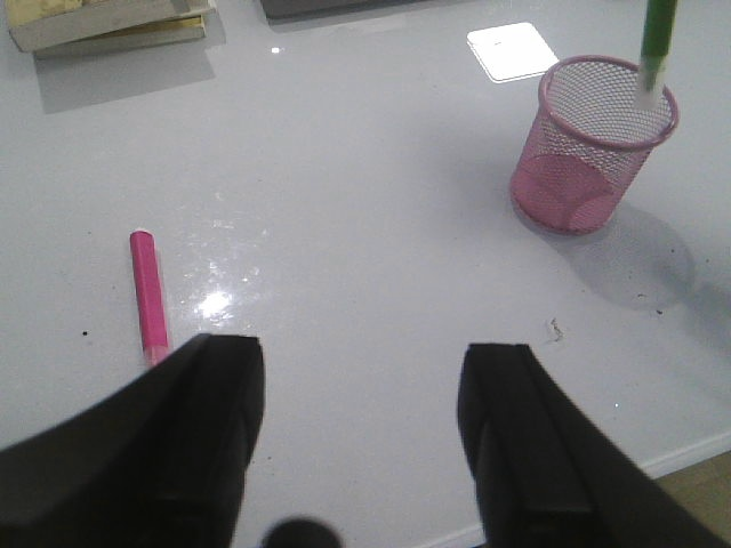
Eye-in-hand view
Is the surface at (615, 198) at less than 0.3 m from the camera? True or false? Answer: false
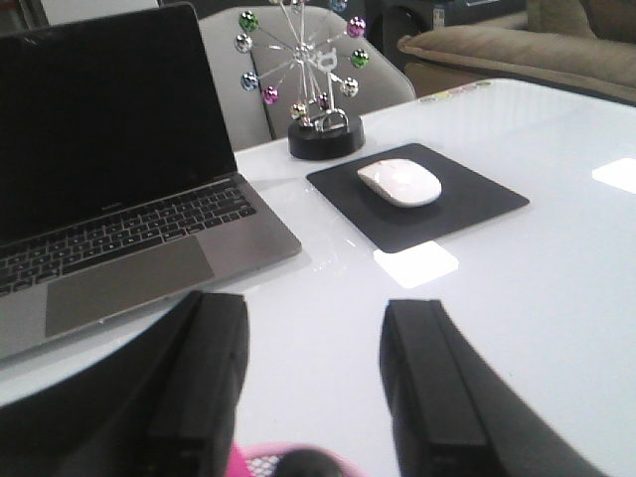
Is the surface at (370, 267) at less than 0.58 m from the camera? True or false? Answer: true
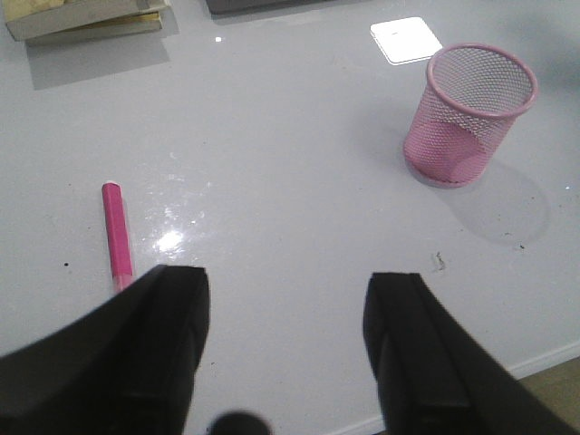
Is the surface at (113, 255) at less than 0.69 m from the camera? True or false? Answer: true
